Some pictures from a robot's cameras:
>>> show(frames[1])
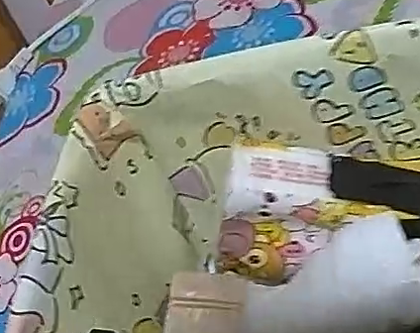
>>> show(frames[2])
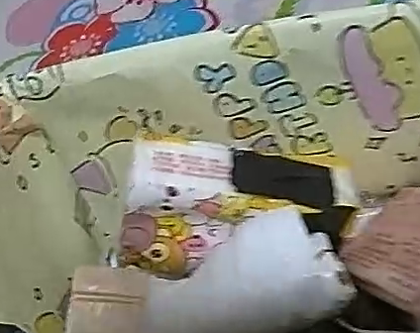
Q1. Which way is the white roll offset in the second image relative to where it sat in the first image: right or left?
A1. left

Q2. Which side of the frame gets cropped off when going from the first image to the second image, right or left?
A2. left

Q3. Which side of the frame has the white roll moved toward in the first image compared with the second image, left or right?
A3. right

